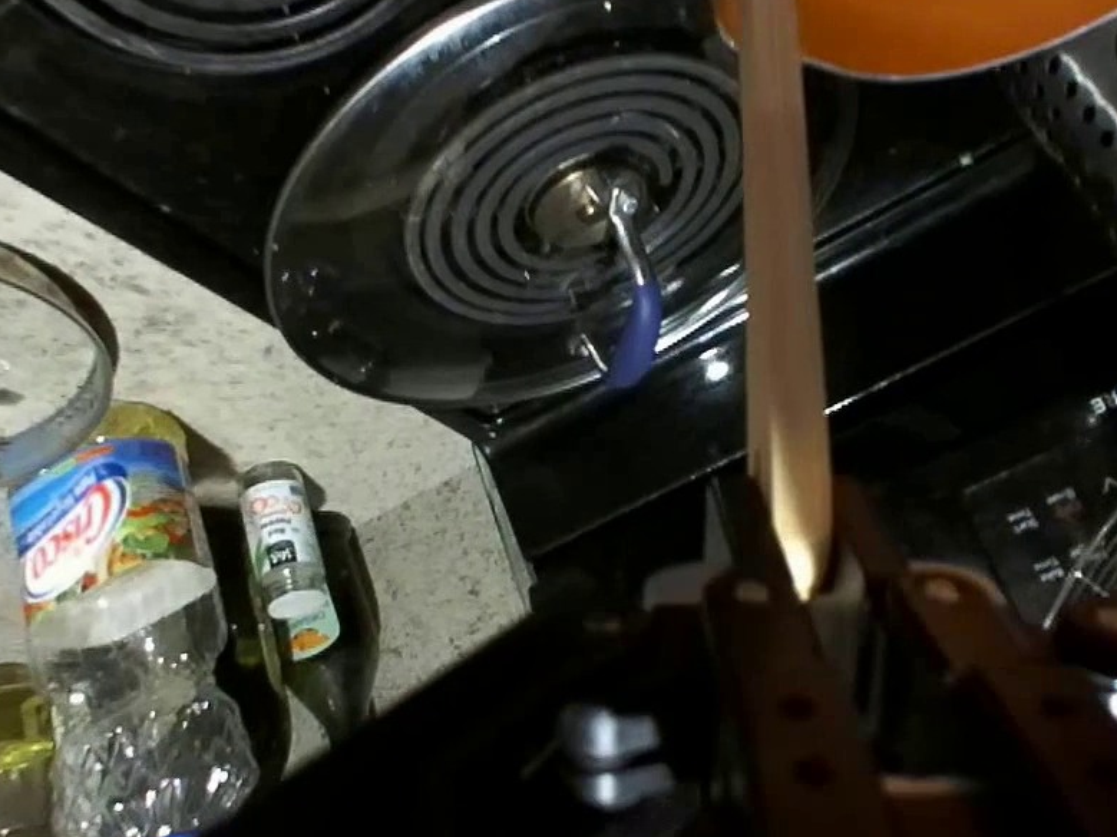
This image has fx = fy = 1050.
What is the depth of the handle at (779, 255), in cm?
16.5
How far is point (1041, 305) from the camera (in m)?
0.610
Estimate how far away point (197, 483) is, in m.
0.730
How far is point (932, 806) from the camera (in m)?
0.093
